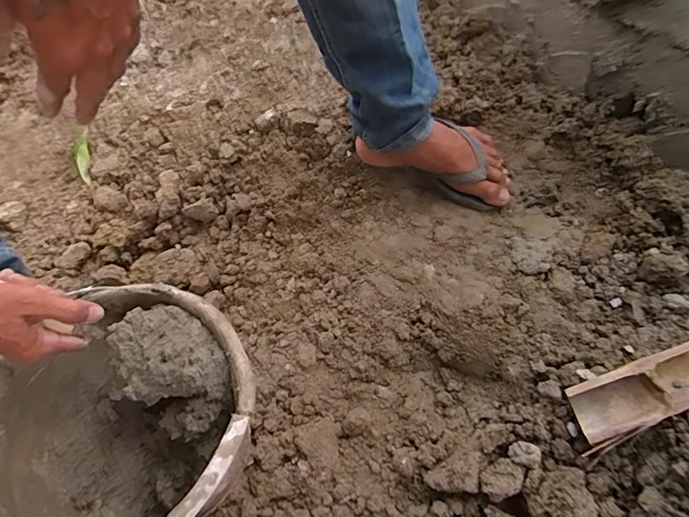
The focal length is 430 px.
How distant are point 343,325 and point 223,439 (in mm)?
251

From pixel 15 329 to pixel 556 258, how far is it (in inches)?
24.01

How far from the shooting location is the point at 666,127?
51.8cm

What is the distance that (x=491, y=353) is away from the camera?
55.8 centimetres

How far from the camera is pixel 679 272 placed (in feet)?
1.578

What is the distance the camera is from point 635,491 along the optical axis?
1.452 feet

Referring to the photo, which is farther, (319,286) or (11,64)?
(11,64)

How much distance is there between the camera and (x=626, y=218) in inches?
20.77

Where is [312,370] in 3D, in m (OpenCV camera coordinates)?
(-0.045, 0.162, 0.625)

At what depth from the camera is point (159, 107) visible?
2.575 ft

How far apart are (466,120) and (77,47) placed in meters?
0.508

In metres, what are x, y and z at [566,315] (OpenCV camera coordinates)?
(0.283, 0.072, 0.532)

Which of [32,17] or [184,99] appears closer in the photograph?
[32,17]

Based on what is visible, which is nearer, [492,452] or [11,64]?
[492,452]

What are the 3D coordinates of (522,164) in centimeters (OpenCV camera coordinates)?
(26.3, -13.9, 62.0)

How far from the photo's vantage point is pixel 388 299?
62.5cm

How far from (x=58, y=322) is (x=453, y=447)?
1.561ft

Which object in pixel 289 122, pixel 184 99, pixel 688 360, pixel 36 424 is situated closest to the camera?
pixel 688 360

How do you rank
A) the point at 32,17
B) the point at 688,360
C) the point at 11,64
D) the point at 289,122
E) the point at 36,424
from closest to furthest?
the point at 32,17 → the point at 688,360 → the point at 36,424 → the point at 289,122 → the point at 11,64

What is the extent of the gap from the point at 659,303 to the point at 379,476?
411 mm

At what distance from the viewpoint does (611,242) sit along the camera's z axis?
0.531 meters

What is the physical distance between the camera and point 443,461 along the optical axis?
0.535 metres

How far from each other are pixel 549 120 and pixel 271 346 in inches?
20.50
